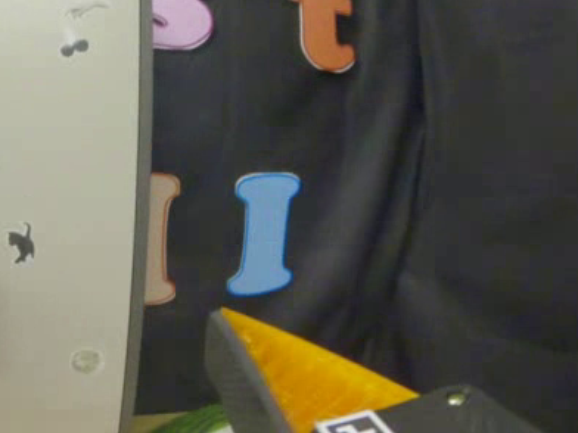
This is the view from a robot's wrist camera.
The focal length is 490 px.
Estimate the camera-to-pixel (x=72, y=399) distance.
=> around 51 cm
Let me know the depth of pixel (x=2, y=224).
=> around 45 cm
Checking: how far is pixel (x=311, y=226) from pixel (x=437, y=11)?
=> around 75 cm
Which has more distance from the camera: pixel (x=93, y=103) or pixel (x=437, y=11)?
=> pixel (x=437, y=11)
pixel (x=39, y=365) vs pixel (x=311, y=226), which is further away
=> pixel (x=311, y=226)
